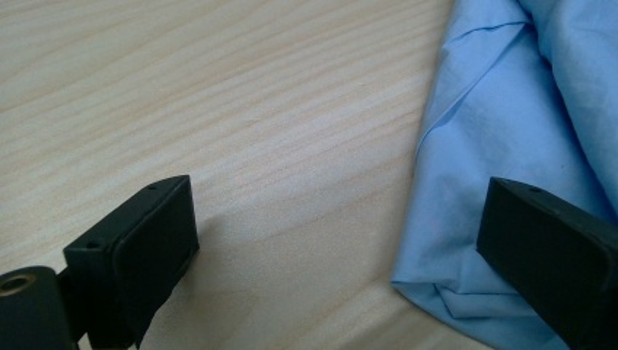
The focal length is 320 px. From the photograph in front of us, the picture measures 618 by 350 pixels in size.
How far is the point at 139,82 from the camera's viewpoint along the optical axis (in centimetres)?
13.0

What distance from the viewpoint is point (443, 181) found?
96 millimetres

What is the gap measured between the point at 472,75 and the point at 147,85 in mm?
128

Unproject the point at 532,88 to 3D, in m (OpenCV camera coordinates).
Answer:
(0.084, -0.033, 0.117)

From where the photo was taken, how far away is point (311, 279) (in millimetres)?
98

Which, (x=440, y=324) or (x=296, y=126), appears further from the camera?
(x=296, y=126)

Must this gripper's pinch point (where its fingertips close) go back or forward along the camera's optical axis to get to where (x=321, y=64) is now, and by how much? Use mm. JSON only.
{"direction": "forward", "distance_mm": 22}

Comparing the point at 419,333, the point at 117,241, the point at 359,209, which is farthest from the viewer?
the point at 359,209

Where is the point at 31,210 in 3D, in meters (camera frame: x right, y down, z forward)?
(-0.092, 0.012, 0.104)

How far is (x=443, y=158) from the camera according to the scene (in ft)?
0.33

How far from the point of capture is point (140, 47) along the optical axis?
139 millimetres

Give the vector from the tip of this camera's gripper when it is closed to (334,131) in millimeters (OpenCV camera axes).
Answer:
(0, -24, 6)

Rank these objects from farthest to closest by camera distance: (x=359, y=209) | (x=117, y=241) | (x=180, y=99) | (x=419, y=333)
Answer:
1. (x=180, y=99)
2. (x=359, y=209)
3. (x=419, y=333)
4. (x=117, y=241)

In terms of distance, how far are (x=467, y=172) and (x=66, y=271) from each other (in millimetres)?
104

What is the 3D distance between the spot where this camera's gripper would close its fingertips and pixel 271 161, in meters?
0.03

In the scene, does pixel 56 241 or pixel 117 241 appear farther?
pixel 56 241

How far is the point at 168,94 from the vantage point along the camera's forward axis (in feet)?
0.42

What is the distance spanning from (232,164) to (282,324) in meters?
0.06

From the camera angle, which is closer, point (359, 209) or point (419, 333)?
point (419, 333)

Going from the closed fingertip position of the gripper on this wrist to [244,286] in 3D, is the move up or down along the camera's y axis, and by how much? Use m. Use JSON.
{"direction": "down", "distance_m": 0.027}

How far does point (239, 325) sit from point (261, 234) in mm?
28

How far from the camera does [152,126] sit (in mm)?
120

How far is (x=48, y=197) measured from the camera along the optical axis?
0.11 meters

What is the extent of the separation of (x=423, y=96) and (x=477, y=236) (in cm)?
5.8

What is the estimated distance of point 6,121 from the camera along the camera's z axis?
0.391 feet

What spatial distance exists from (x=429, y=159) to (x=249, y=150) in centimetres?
6.2

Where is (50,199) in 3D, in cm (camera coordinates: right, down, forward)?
(-8.7, 0.8, 10.6)
